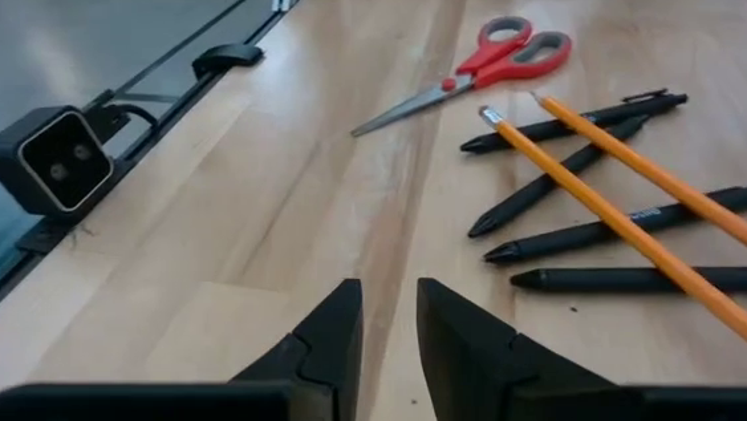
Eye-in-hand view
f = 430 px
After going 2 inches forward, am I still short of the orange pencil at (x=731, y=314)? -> no
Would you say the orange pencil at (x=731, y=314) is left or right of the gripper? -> right
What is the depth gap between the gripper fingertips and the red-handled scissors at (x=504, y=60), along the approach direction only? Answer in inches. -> approximately 9.2 inches
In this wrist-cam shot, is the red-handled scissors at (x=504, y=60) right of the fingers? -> yes
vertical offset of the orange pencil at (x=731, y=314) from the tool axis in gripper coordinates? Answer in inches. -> down 1.0 inches
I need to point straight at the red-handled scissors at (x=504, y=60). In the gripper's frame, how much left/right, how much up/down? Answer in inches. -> right 4.1 inches, up 2.3 inches
